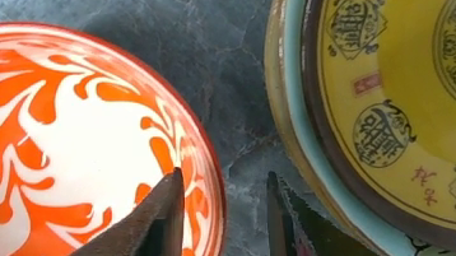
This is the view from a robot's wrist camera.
Should the robot shift its gripper right or left to close the space between the gripper and the small red-and-white bowl seen at (31, 154)?
left
Is 0.8 inches forward too short, in the sense that the gripper's fingertips would stop short of the small red-and-white bowl seen at (31, 154)? True or false?
True
